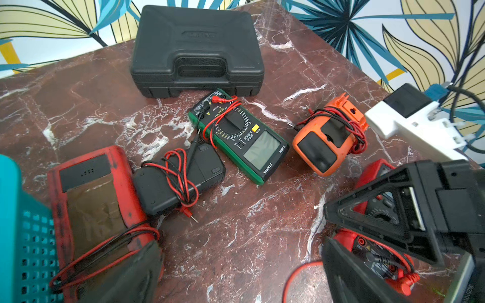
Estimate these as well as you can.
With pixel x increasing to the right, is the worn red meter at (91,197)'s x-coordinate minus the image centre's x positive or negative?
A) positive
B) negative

B

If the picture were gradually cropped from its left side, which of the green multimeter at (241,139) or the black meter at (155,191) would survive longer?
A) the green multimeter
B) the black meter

A

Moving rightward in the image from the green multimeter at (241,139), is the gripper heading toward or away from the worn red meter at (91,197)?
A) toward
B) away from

B

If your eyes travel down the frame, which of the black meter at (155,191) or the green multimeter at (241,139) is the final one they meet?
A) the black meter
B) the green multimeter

A

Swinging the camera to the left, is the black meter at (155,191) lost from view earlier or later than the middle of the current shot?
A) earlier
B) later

B

